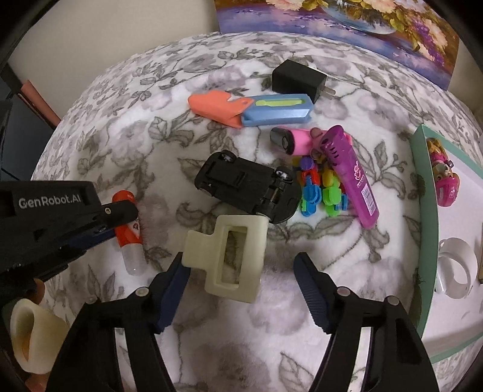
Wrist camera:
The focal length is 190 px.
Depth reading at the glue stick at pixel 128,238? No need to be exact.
~13 centimeters
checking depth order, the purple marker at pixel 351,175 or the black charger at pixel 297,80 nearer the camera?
the purple marker
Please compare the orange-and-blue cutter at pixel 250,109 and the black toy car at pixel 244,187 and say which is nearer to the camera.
the black toy car
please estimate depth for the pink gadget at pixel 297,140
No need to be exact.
~11 centimeters
